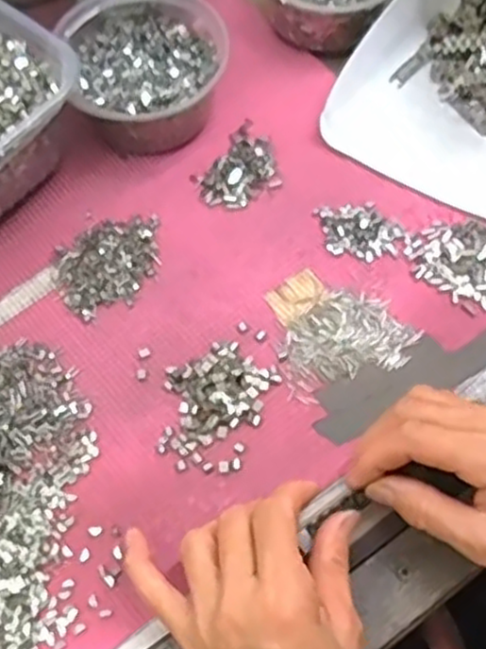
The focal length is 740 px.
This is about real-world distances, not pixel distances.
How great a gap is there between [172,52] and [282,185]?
12.4 cm

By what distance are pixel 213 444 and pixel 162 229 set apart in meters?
0.156

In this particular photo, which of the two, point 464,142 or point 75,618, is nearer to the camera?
point 75,618

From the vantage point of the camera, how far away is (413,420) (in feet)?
1.172

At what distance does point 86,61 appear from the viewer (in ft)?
1.681

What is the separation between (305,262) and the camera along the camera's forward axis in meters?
0.470

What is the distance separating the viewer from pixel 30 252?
1.604ft

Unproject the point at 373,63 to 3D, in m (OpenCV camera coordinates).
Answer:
(0.091, -0.181, 0.527)

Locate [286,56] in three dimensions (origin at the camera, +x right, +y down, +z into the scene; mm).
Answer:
(32, -199, 561)

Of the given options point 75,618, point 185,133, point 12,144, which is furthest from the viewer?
point 185,133

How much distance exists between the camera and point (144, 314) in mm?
458

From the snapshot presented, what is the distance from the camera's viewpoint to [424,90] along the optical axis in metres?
0.536

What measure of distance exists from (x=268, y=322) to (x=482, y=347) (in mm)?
126

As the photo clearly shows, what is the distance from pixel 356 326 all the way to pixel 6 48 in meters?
0.286

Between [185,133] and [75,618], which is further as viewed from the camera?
[185,133]

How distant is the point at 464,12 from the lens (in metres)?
0.554

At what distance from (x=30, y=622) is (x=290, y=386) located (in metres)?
0.188

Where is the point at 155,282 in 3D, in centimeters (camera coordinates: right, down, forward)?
(-5.6, -2.6, 46.9)

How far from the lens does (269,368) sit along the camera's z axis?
0.431 metres

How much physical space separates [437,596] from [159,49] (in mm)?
396

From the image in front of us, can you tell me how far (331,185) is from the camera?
0.498m

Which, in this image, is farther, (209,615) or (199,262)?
(199,262)

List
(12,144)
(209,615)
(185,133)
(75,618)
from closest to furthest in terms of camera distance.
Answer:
(209,615) < (75,618) < (12,144) < (185,133)
